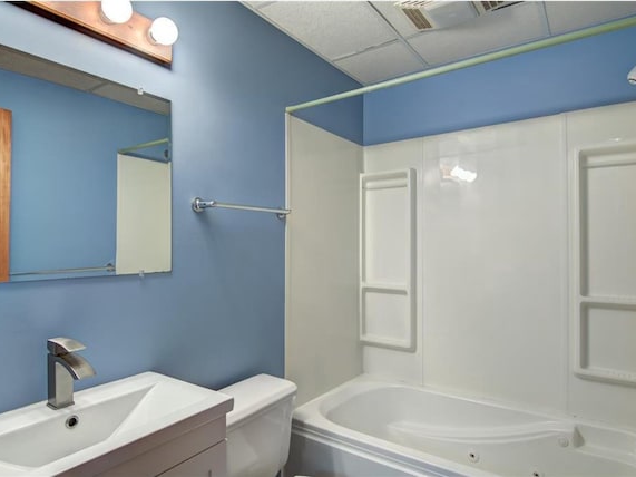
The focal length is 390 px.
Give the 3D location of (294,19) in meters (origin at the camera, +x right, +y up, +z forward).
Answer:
(-0.11, 1.05, 1.88)

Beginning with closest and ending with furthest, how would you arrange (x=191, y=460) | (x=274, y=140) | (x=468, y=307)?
(x=191, y=460) → (x=274, y=140) → (x=468, y=307)

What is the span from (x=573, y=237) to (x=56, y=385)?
226cm

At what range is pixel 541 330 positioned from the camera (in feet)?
6.87

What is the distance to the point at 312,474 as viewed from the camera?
6.17 feet

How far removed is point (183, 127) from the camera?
151cm

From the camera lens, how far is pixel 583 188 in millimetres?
1998

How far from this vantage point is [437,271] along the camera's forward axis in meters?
2.43

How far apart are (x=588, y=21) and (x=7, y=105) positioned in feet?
8.09

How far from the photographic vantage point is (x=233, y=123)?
1735mm

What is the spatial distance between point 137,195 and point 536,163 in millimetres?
1976

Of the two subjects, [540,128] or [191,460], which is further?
[540,128]

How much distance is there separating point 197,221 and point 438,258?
4.96 feet

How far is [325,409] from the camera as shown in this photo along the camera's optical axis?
7.00 ft

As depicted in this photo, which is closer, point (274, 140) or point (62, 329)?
point (62, 329)

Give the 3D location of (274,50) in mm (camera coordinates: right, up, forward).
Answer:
(-219, 941, 1959)

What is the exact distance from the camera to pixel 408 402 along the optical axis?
244cm

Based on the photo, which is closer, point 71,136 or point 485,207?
point 71,136

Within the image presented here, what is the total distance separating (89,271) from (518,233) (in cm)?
206

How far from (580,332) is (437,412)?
2.99ft

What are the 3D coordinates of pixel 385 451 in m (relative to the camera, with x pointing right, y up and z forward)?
(0.30, -0.93, 1.71)

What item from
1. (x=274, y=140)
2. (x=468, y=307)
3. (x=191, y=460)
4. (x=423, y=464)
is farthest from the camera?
(x=468, y=307)

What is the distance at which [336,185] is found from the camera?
243cm
